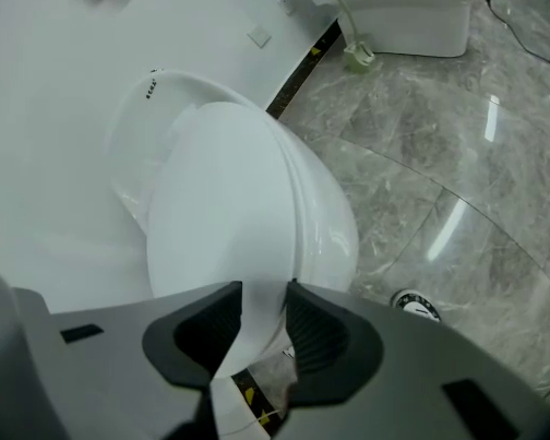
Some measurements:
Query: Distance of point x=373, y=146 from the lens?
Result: Point x=373, y=146 is at a depth of 48.9 cm.
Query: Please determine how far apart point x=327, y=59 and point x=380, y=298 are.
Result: Point x=327, y=59 and point x=380, y=298 are 112.7 cm apart.
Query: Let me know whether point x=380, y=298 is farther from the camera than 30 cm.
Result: Yes.
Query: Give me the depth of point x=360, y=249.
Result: Point x=360, y=249 appears at a camera distance of 46.9 cm.
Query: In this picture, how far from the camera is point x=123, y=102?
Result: Point x=123, y=102 lies at roughly 24.4 cm from the camera.
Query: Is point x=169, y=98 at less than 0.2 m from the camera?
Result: No.
